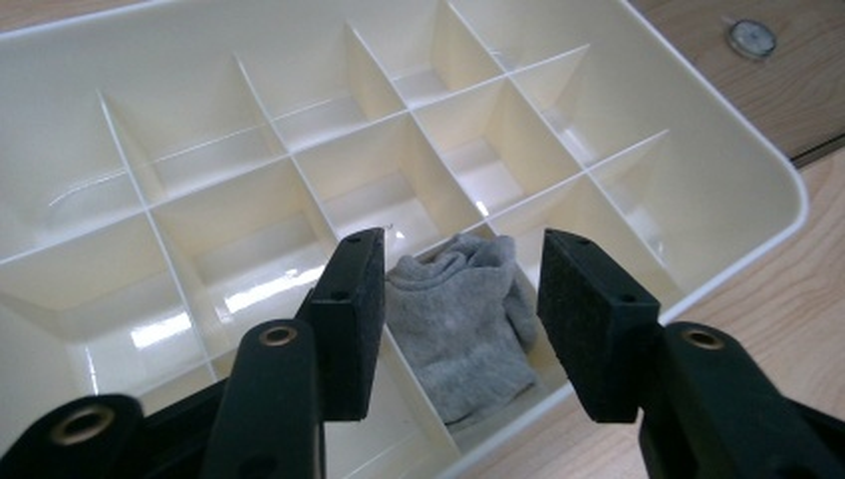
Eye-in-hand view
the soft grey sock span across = 5.4 centimetres
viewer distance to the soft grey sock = 15.8 centimetres
